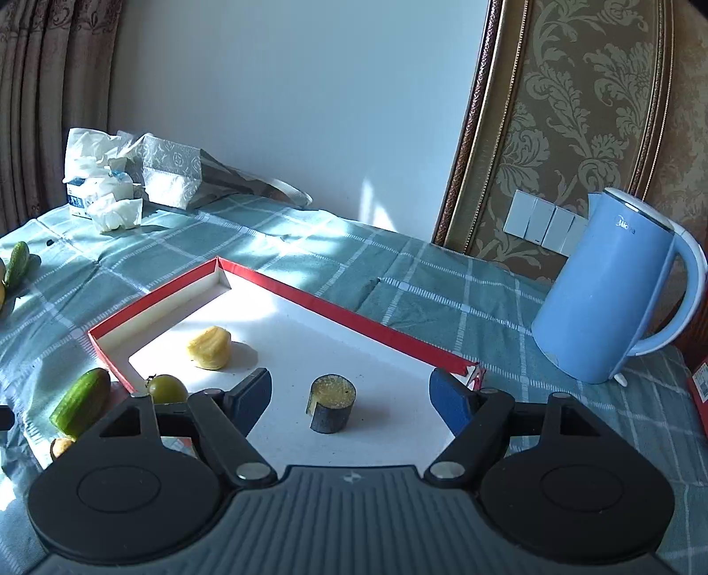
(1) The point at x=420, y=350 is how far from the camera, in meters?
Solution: Roughly 0.306 m.
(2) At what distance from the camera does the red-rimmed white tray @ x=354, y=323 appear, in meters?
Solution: Roughly 0.327 m.
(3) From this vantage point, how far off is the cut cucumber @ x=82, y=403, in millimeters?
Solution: Roughly 184 mm.
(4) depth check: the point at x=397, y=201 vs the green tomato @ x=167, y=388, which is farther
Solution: The point at x=397, y=201.
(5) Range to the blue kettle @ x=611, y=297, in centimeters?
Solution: Roughly 30.5 cm.
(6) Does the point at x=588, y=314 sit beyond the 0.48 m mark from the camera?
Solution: No.
